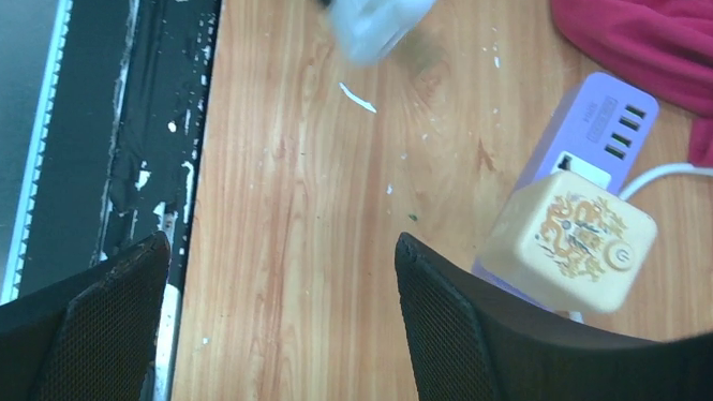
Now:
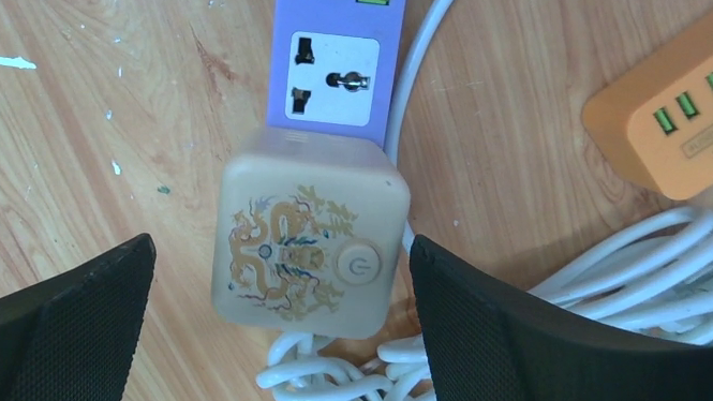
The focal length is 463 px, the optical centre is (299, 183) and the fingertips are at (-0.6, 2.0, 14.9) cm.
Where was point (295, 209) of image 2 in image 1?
[592, 208]
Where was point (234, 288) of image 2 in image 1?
[538, 239]
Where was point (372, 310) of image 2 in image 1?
[618, 291]
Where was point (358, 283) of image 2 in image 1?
[618, 267]
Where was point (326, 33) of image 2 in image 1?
[581, 159]
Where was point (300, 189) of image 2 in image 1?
[599, 198]
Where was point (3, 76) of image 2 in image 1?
[353, 108]
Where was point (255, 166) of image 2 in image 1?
[572, 176]
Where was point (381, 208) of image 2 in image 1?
[642, 229]
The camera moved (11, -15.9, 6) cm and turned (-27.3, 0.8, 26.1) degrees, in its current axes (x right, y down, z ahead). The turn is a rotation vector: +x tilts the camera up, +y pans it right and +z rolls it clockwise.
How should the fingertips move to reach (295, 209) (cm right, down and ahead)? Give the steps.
Match in image 1: (592, 208)
Lens distortion: small
Without the rotation = (592, 208) rotated by (27.3, -0.8, -26.1) degrees = (556, -177)
Disparity in y = -177 - 209 = -386 px
Pixels from centre = -177 - 183 = -360 px
Depth = (focal length * move down - pixels from centre * move ahead) / disparity = (463 * (-15.9) - (-360) * 6) / (-386) = (-7361.7 - (-2160)) / (-386) = -5201.7 / (-386) = 13.5 cm
Right of the camera = (x - centre x) * depth / focal length = (295 - 299) * 13.5 / 463 = -0.1 cm
Down from the camera = (y - centre y) * depth / focal length = (209 - 183) * 13.5 / 463 = 0.8 cm
Offset = (right, down, depth) - fingertips = (-0.1, 0.8, 13.5) - (-0.6, 2.0, 14.9) = (0.5, -1.2, -1.4) cm
Is that point where the fingertips would close? no
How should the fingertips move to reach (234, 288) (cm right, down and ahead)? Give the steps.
Match in image 1: (538, 239)
Lens distortion: small
Without the rotation = (538, 239) rotated by (27.3, -0.8, -26.1) degrees = (504, -108)
Disparity in y = -108 - 288 = -396 px
Pixels from centre = -108 - 183 = -291 px
Depth = (focal length * move down - pixels from centre * move ahead) / disparity = (463 * (-15.9) - (-291) * 6) / (-396) = (-7361.7 - (-1746)) / (-396) = -5615.7 / (-396) = 14.2 cm
Right of the camera = (x - centre x) * depth / focal length = (234 - 299) * 14.2 / 463 = -2.0 cm
Down from the camera = (y - centre y) * depth / focal length = (288 - 183) * 14.2 / 463 = 3.2 cm
Offset = (right, down, depth) - fingertips = (-2.0, 3.2, 14.2) - (-0.6, 2.0, 14.9) = (-1.4, 1.2, -0.7) cm
Is that point where the fingertips would close? yes
